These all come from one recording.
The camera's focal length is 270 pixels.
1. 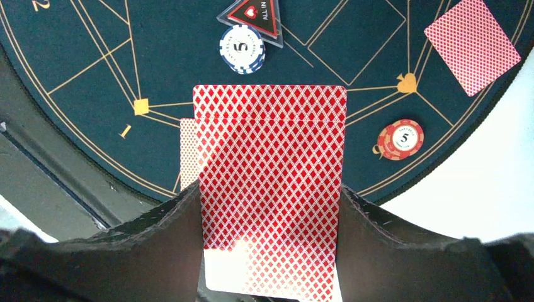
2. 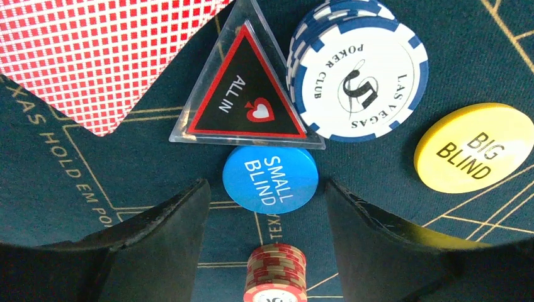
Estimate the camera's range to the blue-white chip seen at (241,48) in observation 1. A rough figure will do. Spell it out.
Twenty-five centimetres
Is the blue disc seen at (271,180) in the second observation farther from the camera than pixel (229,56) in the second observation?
Yes
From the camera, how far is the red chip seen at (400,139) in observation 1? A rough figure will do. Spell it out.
Twenty-nine centimetres
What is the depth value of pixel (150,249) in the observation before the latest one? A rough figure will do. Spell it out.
Seven centimetres
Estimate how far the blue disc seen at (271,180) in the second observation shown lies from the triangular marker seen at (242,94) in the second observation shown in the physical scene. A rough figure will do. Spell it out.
Five centimetres
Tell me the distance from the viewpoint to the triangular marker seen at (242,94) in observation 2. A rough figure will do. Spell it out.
Eleven centimetres
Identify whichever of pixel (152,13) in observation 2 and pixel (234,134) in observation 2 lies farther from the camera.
Pixel (234,134) in observation 2
